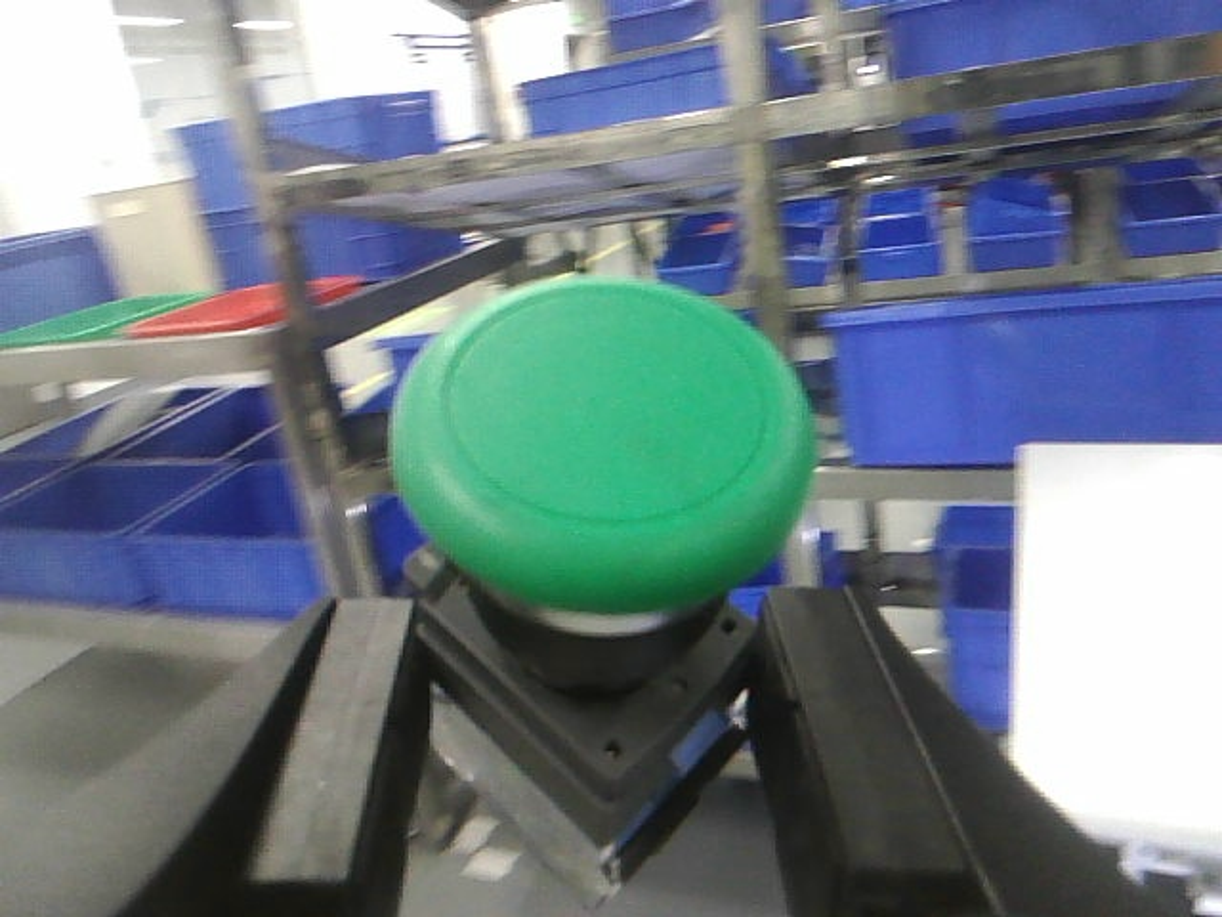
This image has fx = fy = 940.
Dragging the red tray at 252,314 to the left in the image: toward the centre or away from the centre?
Away from the centre
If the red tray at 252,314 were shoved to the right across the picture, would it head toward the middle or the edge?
The middle
